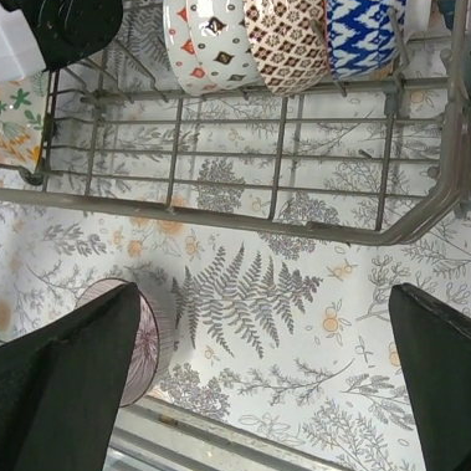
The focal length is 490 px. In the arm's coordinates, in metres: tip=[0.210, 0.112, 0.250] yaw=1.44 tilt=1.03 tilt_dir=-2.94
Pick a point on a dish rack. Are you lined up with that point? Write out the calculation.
Dish rack: pixel (246, 159)
Going straight down, the gripper lands at: (426, 259)
Error right in the image ≈ -0.157 m
Error up in the image ≈ 0.090 m
Image right, in the arm's axes = (cos(yaw), sin(yaw)) = (cos(1.44), sin(1.44)) = (0.130, 0.991)
Image up, in the arm's axes = (-sin(yaw), cos(yaw)) = (-0.991, 0.130)
Move = error right · image right + error up · image up = -0.157 · (0.130, 0.991) + 0.090 · (-0.991, 0.130) = (-0.110, -0.144) m
Target = tip + move = (0.210, 0.112) + (-0.110, -0.144) = (0.100, -0.032) m
Length of the move = √((-0.110)² + (-0.144)²) = 0.181 m
Lined up (within 0.02 m)? 0.181 ≥ 0.02, so no
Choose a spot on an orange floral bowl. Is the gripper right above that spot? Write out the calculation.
Orange floral bowl: pixel (11, 107)
Going straight down, the gripper lands at: (426, 259)
Error right in the image ≈ -0.333 m
Error up in the image ≈ 0.137 m
Image right, in the arm's axes = (cos(yaw), sin(yaw)) = (cos(1.44), sin(1.44)) = (0.130, 0.991)
Image up, in the arm's axes = (-sin(yaw), cos(yaw)) = (-0.991, 0.130)
Move = error right · image right + error up · image up = -0.333 · (0.130, 0.991) + 0.137 · (-0.991, 0.130) = (-0.179, -0.312) m
Target = tip + move = (0.210, 0.112) + (-0.179, -0.312) = (0.031, -0.200) m
Length of the move = √((-0.179)² + (-0.312)²) = 0.360 m
Lined up (within 0.02 m)? 0.360 ≥ 0.02, so no
